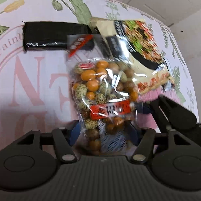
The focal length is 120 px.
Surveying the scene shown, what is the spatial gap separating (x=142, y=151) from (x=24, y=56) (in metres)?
0.180

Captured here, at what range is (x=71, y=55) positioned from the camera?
17.0 cm

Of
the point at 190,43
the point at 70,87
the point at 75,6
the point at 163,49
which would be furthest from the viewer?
the point at 190,43

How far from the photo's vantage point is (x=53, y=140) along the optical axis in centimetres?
8.5

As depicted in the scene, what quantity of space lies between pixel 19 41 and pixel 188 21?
6.234 ft

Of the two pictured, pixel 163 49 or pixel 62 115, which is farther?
pixel 163 49

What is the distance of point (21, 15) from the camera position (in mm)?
141

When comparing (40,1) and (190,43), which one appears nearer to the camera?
(40,1)

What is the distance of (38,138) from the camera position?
0.079 metres

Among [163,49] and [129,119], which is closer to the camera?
[129,119]

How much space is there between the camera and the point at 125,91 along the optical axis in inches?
6.43

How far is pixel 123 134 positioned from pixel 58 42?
16.2 cm

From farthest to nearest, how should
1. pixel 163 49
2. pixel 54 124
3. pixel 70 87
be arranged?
pixel 163 49
pixel 70 87
pixel 54 124

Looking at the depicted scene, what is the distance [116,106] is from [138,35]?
0.489 feet

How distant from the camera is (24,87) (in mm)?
135

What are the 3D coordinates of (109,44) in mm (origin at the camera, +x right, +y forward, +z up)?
(14, 185, 93)

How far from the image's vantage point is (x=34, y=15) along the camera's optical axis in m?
0.155

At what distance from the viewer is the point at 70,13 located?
0.192 metres

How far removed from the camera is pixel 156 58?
0.204 m

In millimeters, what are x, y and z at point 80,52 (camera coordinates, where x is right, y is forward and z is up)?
(-32, 183, 77)

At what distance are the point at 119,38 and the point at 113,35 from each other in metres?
0.010

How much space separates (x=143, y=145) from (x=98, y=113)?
8.4 cm

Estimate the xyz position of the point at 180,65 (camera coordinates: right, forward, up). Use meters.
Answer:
(0.307, 0.379, 0.132)
